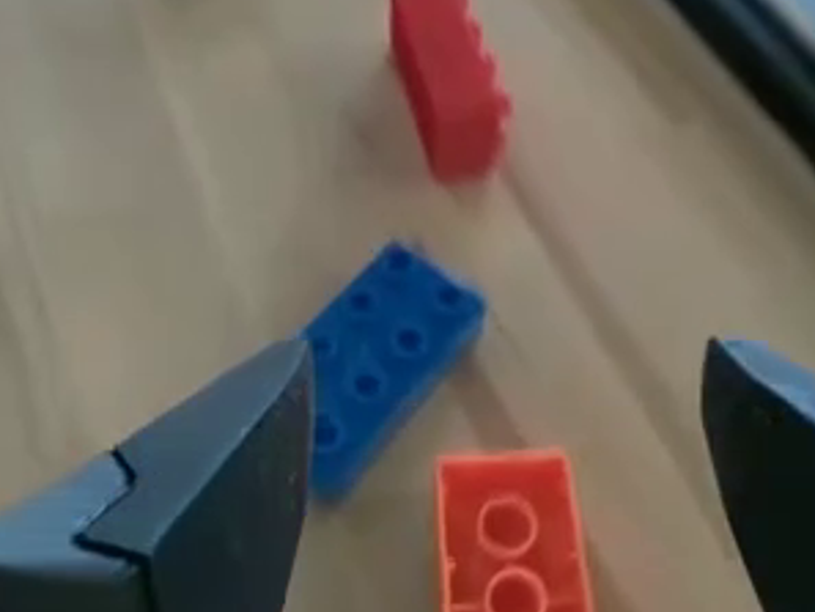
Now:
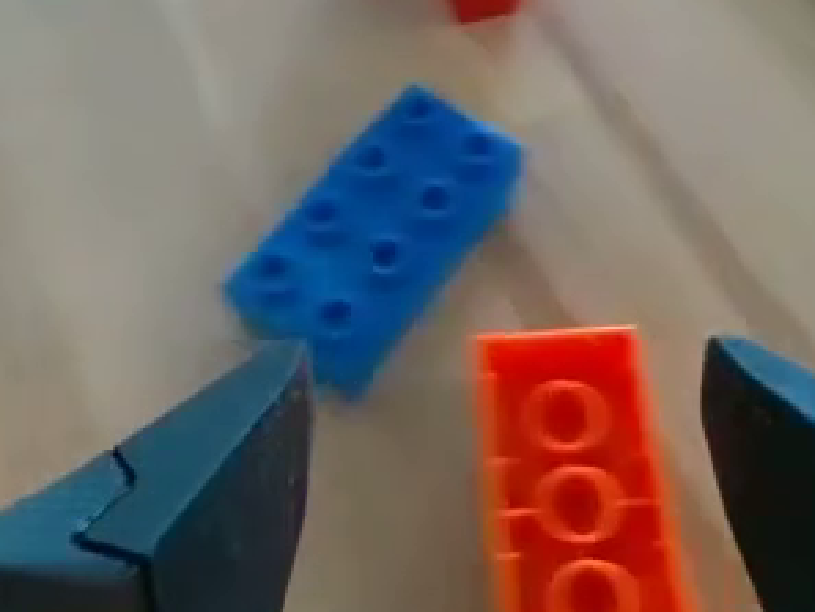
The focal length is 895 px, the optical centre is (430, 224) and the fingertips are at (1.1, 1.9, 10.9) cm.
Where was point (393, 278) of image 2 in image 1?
[373, 406]
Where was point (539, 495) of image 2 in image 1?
[485, 593]
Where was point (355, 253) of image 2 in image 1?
[342, 384]
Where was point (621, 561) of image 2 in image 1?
out of view
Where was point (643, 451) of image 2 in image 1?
[573, 557]
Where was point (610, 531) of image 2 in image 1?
out of view
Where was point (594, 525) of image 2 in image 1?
out of view
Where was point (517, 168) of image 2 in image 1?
[479, 318]
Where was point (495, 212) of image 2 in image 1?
[460, 354]
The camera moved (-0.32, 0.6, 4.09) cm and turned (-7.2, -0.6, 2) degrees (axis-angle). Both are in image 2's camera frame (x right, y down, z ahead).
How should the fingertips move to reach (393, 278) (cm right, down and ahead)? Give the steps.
Same point in image 1: (373, 406)
Lens distortion: small
With the camera's turn undone = (373, 406) rotated by (7.2, 0.6, -2) degrees = (388, 293)
Shift in y = 293 - 278 = 15 px
Pixels from centre = 293 - 224 = 69 px
Depth = (focal length · move down - pixels from centre · move ahead) / shift = (895 · 0.6 - 69 · 4.09) / 15 = (537 - 282.21) / 15 = 254.79 / 15 = 17.0 cm
Right of the camera = (x - centre x) · depth / focal length = (393 - 430) · 17.0 / 895 = -0.7 cm
Down from the camera = (y - centre y) · depth / focal length = (278 - 224) · 17.0 / 895 = 1.0 cm
From the fingertips = (right, down, depth) - fingertips = (-0.7, 1.0, 17.0) - (1.1, 1.9, 10.9) = (-1.8, -0.9, 6.1) cm
Between the fingers? no
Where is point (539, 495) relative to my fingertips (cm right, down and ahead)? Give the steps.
Same point in image 1: (485, 593)
Lens distortion: small
With the camera's turn undone = (485, 593) rotated by (7.2, 0.6, -2) degrees = (502, 465)
Shift in x = 502 - 539 = -37 px
Pixels from centre = 502 - 430 = 72 px
Depth = (focal length · move right - pixels from centre · move ahead) / shift = (895 · (-0.32) - 72 · 4.09) / (-37) = (-286.4 - 294.48) / (-37) = -580.88 / (-37) = 15.7 cm
Right of the camera = (x - centre x) · depth / focal length = (539 - 430) · 15.7 / 895 = 1.9 cm
Down from the camera = (y - centre y) · depth / focal length = (495 - 224) · 15.7 / 895 = 4.8 cm
From the fingertips = (right, down, depth) - fingertips = (1.9, 4.8, 15.7) - (1.1, 1.9, 10.9) = (0.8, 2.9, 4.8) cm
Between the fingers? no
